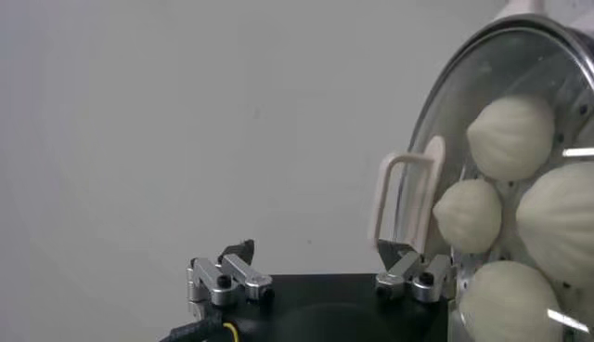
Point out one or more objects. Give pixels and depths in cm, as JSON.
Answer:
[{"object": "handle", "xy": [408, 199], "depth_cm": 38.3}]

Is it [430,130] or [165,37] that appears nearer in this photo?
[430,130]

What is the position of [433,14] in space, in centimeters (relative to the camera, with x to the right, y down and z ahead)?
(25.8, -30.6, 58.1)

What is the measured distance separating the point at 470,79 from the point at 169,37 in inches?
21.67

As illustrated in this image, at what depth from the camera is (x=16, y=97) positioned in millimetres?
603

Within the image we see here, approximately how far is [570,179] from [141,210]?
626 mm

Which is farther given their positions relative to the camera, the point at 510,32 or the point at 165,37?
the point at 165,37

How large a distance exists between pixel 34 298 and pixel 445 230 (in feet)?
2.433

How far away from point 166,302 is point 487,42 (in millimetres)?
636

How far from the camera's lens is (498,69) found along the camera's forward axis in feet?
0.899

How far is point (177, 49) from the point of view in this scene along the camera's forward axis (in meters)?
0.597

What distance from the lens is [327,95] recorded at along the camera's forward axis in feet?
1.915

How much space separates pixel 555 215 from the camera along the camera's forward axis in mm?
176

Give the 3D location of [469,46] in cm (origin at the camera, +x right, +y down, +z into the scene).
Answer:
(14.8, -11.2, 26.5)

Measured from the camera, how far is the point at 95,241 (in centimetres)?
59.0

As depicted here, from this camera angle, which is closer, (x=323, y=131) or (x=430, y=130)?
(x=430, y=130)

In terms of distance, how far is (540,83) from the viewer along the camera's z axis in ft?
0.841

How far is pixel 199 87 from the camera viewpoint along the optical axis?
0.594 metres
